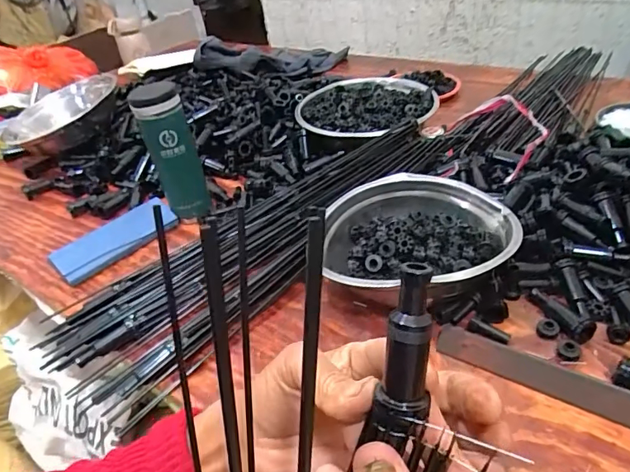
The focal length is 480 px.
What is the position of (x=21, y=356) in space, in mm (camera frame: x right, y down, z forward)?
(-543, 224, 892)

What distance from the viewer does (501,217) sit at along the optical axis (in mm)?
529

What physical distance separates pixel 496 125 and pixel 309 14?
175.1 centimetres

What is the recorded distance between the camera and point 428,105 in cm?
74.7

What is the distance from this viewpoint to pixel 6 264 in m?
0.690

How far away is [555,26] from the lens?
5.221 feet

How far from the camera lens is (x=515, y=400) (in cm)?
40.4

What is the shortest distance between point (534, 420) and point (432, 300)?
0.133 metres

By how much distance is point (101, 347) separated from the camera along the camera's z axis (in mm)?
504

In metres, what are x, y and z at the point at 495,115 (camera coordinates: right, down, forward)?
(0.283, -0.189, 0.753)

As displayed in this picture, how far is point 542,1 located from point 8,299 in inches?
69.91

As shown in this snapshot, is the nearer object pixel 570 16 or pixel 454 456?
pixel 454 456

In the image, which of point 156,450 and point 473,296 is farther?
point 473,296

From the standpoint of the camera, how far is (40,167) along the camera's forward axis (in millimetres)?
927

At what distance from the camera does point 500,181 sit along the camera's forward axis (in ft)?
1.975

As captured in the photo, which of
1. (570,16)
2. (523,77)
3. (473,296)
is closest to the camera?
(473,296)

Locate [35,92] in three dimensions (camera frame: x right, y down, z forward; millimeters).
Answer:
(-611, -314, 1054)

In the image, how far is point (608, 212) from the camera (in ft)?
1.669

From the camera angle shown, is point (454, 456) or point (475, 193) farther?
point (475, 193)

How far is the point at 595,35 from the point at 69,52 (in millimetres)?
1591

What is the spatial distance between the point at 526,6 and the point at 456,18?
254 mm

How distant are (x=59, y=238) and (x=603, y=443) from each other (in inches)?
28.09

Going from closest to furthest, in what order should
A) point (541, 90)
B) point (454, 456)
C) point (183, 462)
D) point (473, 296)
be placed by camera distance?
point (454, 456) < point (183, 462) < point (473, 296) < point (541, 90)
